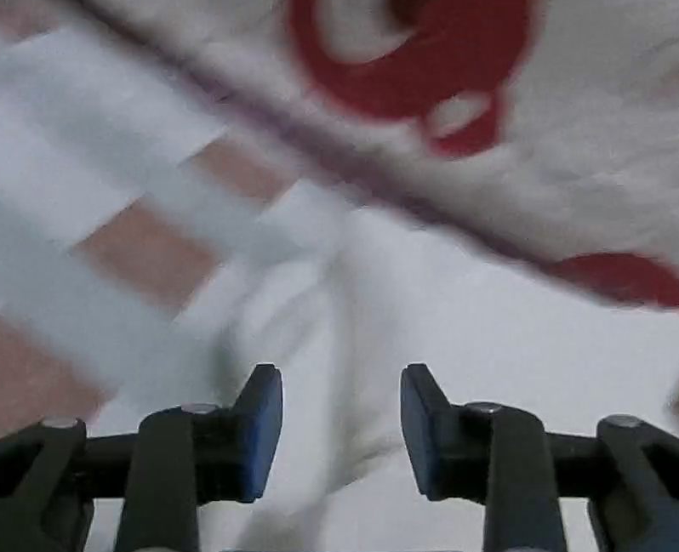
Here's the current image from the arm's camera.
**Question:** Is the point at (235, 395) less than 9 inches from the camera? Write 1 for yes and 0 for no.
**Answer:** 0

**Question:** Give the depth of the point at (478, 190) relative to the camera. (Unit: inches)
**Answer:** approximately 20.6 inches

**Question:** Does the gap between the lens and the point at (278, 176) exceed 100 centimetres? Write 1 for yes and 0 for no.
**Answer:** 0

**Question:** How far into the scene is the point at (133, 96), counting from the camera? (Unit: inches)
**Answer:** approximately 17.9 inches

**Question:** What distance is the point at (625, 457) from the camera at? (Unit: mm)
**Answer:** approximately 86 millimetres

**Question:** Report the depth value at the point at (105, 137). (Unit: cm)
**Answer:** approximately 40.2 centimetres

